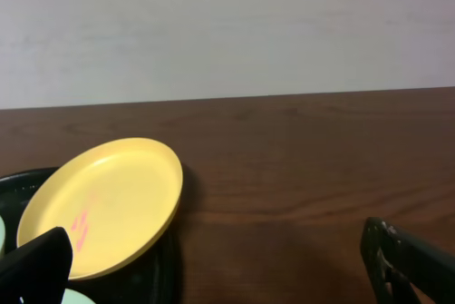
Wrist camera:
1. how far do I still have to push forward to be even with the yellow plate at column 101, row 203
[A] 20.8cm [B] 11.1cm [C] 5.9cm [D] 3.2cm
A
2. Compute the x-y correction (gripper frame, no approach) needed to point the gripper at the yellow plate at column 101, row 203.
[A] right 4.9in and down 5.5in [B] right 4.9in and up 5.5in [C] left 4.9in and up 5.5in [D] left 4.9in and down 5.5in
D
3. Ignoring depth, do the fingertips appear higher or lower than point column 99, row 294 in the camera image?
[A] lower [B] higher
B
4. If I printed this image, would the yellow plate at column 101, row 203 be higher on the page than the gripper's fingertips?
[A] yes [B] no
A
